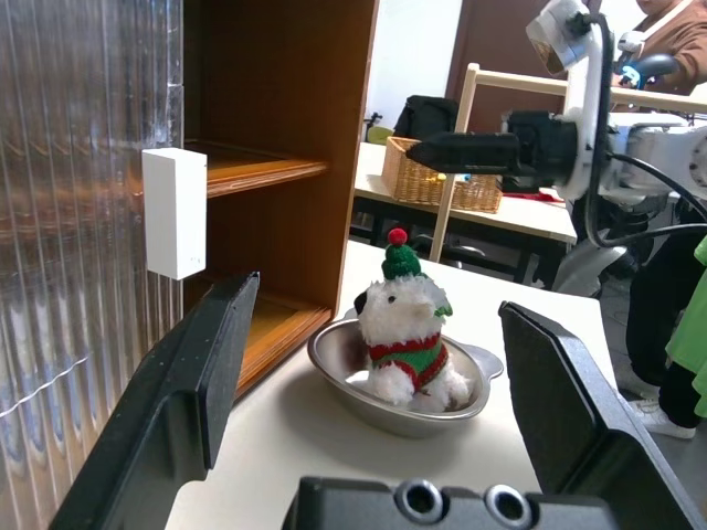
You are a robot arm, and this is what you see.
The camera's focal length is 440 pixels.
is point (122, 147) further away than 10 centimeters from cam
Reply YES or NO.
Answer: YES
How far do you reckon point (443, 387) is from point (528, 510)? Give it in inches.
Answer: Around 12 inches.
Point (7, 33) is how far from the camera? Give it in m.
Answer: About 0.14 meters.
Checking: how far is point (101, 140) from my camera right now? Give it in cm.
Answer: It's 18 centimeters away.
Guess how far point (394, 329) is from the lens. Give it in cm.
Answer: I'd say 33 centimeters.
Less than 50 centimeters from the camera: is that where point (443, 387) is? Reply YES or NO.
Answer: YES
